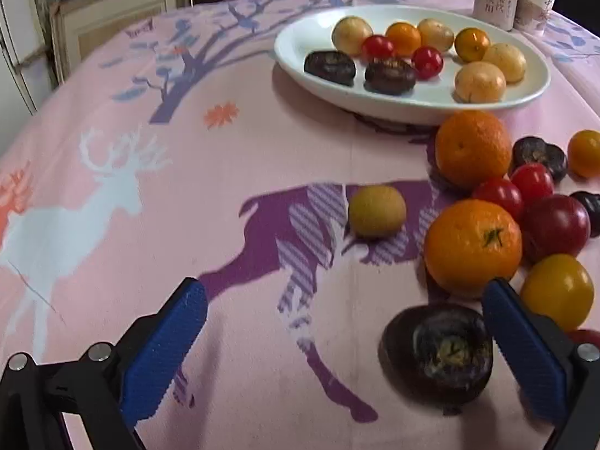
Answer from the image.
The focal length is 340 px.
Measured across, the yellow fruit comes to 2.9 cm.
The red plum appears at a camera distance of 13.8 cm.
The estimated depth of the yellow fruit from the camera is 16.2 cm.
